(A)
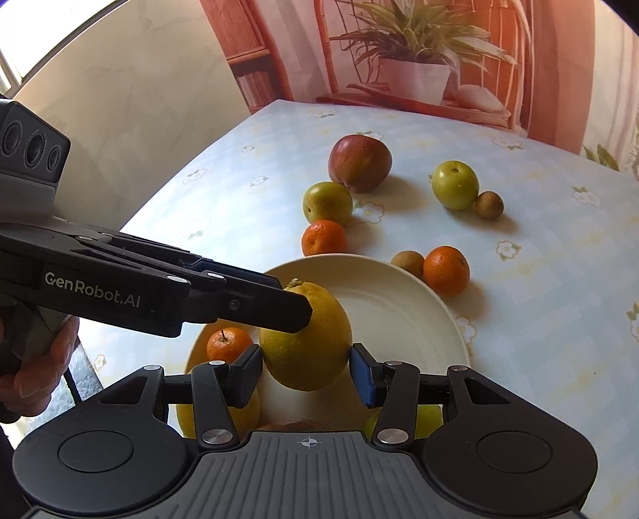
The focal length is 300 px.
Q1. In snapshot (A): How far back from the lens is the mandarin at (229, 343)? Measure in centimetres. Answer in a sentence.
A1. The distance from the camera to the mandarin at (229, 343) comes out to 20.3 centimeters.

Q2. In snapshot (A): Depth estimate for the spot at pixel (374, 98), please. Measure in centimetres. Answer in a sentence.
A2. Seen from the camera, the spot at pixel (374, 98) lies at a depth of 52.9 centimeters.

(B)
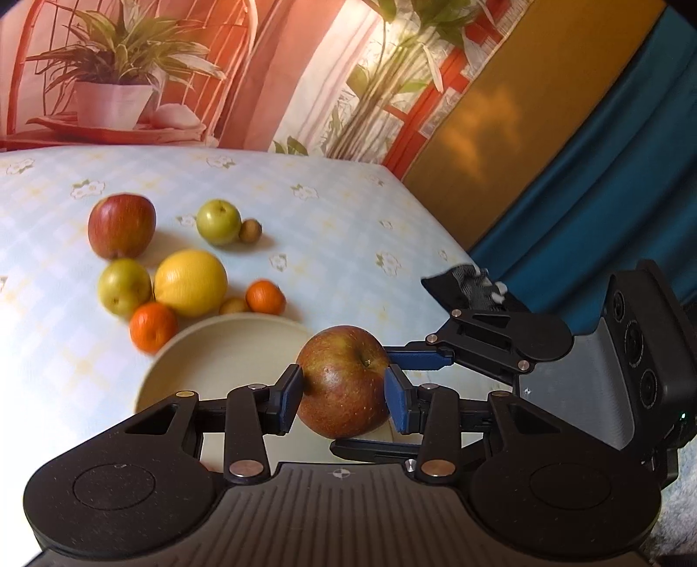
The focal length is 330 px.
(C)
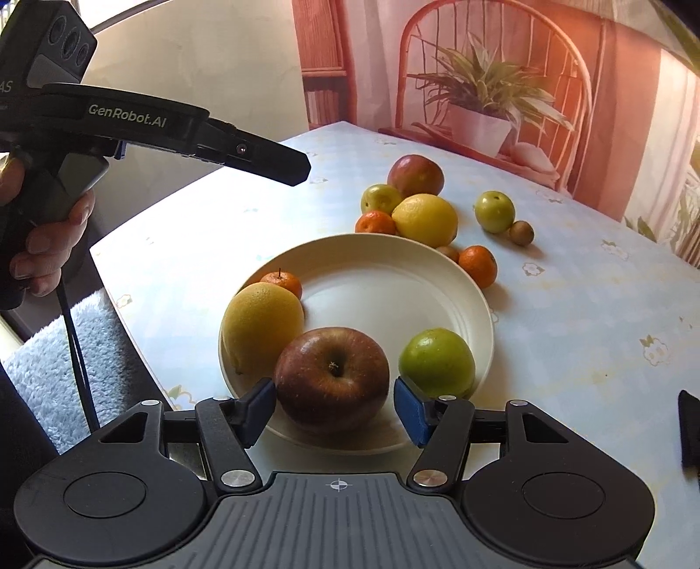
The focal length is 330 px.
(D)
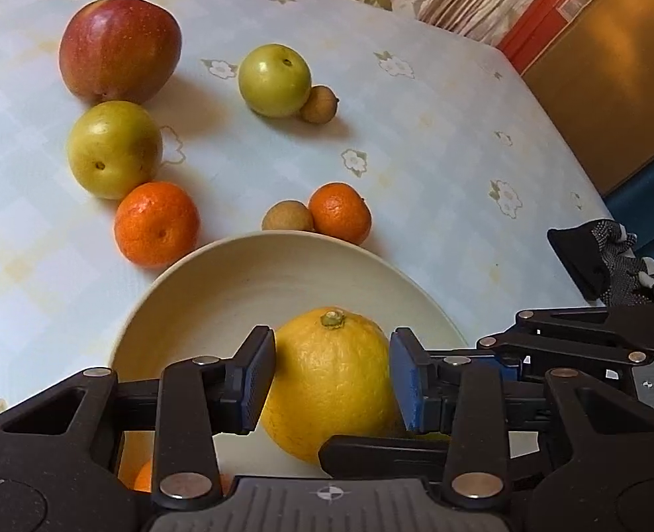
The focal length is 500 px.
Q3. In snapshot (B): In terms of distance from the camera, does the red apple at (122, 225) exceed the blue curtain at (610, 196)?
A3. No

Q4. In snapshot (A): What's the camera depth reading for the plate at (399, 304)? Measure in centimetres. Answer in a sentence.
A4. In camera coordinates, the plate at (399, 304) has a depth of 20.8 centimeters.

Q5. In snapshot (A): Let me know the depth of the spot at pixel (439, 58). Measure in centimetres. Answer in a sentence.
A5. The image puts the spot at pixel (439, 58) at a depth of 36.8 centimeters.

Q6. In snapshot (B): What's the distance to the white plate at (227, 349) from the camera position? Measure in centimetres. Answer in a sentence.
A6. The range from the camera to the white plate at (227, 349) is 24.8 centimeters.

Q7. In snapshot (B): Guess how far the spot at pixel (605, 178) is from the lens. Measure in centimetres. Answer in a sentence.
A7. Along the camera's viewing axis, the spot at pixel (605, 178) is 54.7 centimeters out.

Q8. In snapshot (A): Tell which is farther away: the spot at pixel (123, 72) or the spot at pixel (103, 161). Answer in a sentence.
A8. For the spot at pixel (123, 72) versus the spot at pixel (103, 161), the deeper object is the spot at pixel (103, 161).

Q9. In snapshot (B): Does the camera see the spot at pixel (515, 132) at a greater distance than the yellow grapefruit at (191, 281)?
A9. Yes

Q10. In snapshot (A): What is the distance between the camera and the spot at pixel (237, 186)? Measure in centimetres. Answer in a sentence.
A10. Measured from the camera, the spot at pixel (237, 186) is 39.0 centimeters away.

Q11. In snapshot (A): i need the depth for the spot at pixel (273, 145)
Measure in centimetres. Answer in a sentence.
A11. The spot at pixel (273, 145) sits 43.6 centimeters from the camera.

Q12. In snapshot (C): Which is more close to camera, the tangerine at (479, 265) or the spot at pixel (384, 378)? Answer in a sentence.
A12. Between the tangerine at (479, 265) and the spot at pixel (384, 378), the one that comes first in depth is the spot at pixel (384, 378).

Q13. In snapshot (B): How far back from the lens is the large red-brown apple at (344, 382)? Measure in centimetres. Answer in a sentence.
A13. Along the camera's viewing axis, the large red-brown apple at (344, 382) is 15.2 centimeters out.

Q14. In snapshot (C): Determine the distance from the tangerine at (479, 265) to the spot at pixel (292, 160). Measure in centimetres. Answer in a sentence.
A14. The 3D distance between the tangerine at (479, 265) and the spot at pixel (292, 160) comes to 18.1 centimeters.

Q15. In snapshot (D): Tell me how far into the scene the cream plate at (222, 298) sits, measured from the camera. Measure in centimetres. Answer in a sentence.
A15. Along the camera's viewing axis, the cream plate at (222, 298) is 22.4 centimeters out.

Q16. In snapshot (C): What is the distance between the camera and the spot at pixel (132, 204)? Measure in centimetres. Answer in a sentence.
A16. The z-distance from the camera to the spot at pixel (132, 204) is 104.8 centimeters.

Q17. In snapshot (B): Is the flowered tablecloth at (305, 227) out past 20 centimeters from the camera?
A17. Yes

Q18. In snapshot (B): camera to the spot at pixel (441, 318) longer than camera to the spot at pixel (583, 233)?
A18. No

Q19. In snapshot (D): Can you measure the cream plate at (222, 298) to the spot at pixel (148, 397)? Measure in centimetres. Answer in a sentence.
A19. The segment joining the cream plate at (222, 298) and the spot at pixel (148, 397) has a length of 13.0 centimeters.

